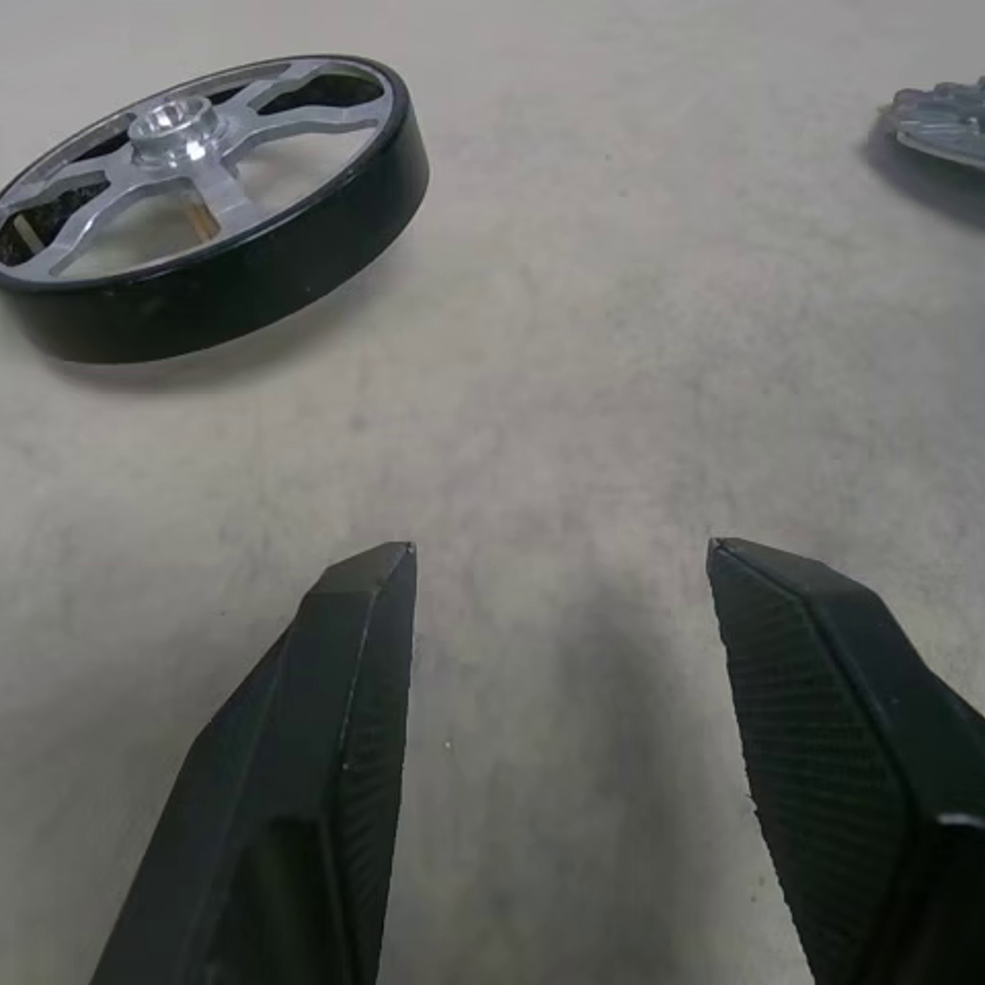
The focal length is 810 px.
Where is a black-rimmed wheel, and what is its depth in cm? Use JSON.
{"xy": [249, 261], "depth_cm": 13.1}
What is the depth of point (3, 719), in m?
0.113
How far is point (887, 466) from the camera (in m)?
0.143
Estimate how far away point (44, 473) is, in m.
0.142
